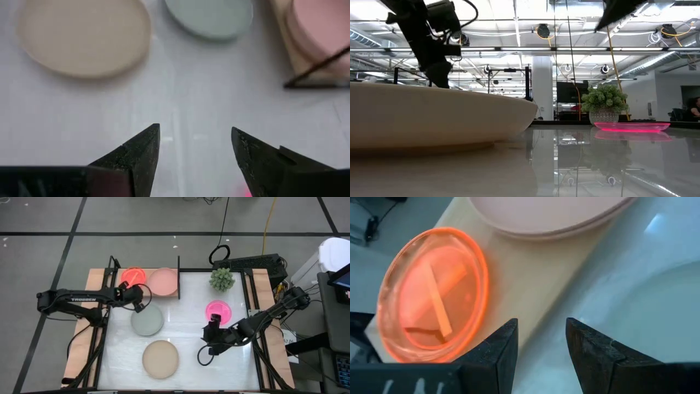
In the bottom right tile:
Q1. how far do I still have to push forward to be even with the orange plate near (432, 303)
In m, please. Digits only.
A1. 0.10

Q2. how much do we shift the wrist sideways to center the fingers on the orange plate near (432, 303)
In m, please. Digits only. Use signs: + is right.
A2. -0.13

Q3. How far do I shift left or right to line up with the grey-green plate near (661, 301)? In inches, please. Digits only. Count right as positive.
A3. 5

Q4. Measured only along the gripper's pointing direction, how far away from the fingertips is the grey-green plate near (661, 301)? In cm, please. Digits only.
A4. 6

